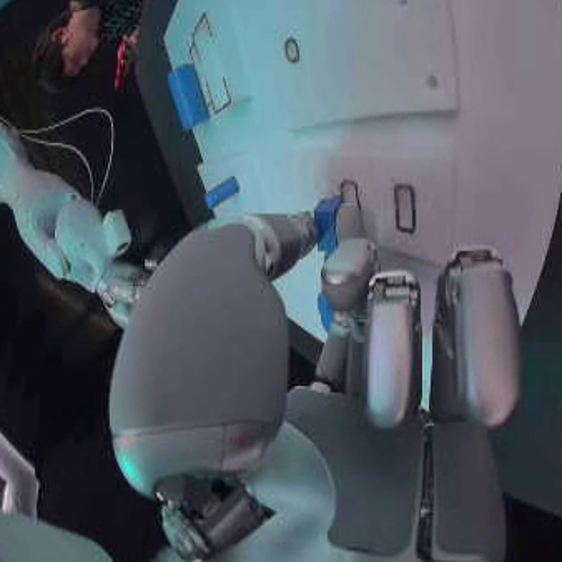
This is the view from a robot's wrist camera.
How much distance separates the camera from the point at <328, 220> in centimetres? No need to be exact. About 13cm
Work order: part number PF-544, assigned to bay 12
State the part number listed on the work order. The part number is PF-544.
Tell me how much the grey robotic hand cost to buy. I can't tell what the robotic hand cost from the photo.
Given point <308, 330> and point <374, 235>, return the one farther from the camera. Point <308, 330>
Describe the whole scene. A grey and silver robotic hand reaches over a pale surface covered with white sheets, some with dark outlined shapes on them. Several blue pieces are along the edge of the surface and near the fingers. Off to the left, against a dark background, there is another pale mechanical part with thin white cables, and a person is partly visible at the top.
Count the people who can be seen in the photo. One person.
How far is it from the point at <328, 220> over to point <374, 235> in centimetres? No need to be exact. About 3cm
